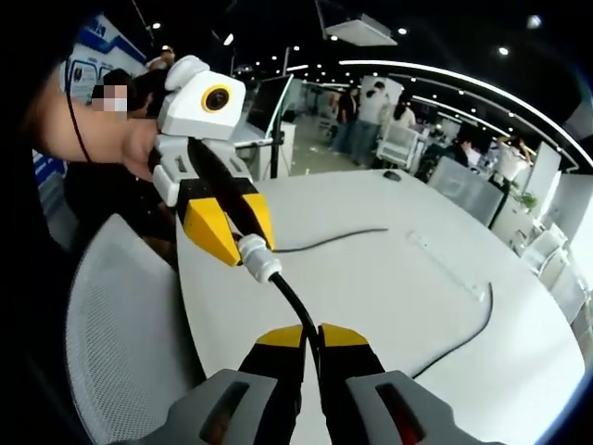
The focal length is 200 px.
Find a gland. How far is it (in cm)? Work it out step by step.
Location: (257, 255)
Edges: (245, 267), (269, 249)
Apparent size = √((269 - 245)² + (267 - 249)²) = 30 px
Actual size ≈ 1.8 cm
Distance from the camera = focal length · actual size / apparent size = 200 · 1.8 / 30 = 12.0 cm
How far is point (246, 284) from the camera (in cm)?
34.0
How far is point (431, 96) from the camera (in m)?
3.420
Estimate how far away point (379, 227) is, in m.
0.542
